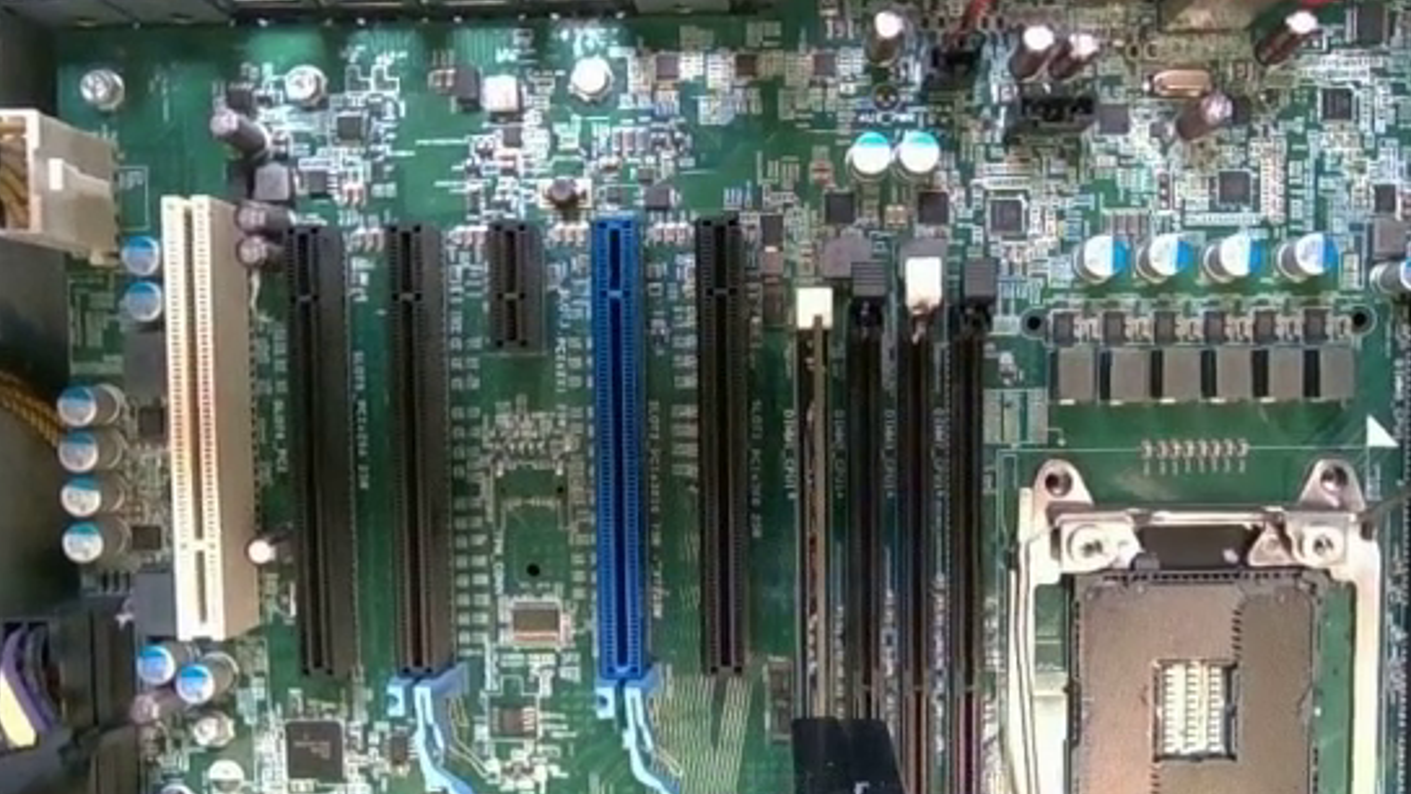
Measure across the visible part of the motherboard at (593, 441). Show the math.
Real size: about 27.3 cm
Opposite edges: (69, 472), (1410, 395)
Size in pixels = sqrt((1410 - 69)^2 + (472 - 395)^2) = 1343 px
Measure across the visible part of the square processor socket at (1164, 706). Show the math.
Real size: about 4.8 cm
Opposite edges: (1078, 704), (1309, 710)
Size in pixels = sqrt((1309 - 1078)^2 + (710 - 704)^2) = 231 px
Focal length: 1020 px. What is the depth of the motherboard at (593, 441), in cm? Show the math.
Depth = focal length * real size / size in pixels = 1020 * 27.3 / 1343 = 20.7 cm
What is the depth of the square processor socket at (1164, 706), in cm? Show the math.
Depth = focal length * real size / size in pixels = 1020 * 4.8 / 231 = 21.2 cm
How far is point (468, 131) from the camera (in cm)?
20.8
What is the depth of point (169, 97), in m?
0.207
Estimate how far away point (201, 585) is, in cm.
19.8
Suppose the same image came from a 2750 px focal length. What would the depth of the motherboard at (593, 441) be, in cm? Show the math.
Depth = focal length * real size / size in pixels = 2750 * 27.3 / 1343 = 55.9 cm
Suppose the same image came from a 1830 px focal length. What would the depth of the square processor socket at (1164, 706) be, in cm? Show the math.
Depth = focal length * real size / size in pixels = 1830 * 4.8 / 231 = 38.0 cm
